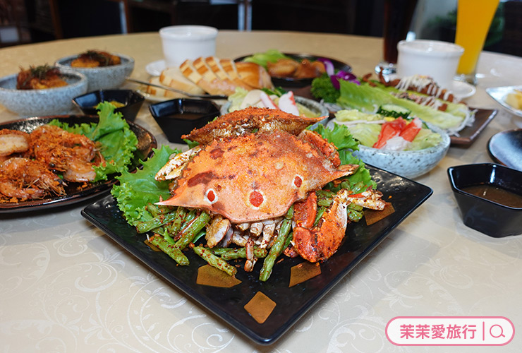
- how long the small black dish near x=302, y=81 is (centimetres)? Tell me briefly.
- Somewhere around 20.1 cm.
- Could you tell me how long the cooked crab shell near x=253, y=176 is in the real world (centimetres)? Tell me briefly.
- around 19.1 cm
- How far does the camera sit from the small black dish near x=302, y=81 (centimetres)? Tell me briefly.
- Somewhere near 93.4 cm.
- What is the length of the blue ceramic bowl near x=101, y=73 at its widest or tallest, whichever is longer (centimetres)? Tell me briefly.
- That's around 12.3 cm.
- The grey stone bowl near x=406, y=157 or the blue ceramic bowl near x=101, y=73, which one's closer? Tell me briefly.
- The grey stone bowl.
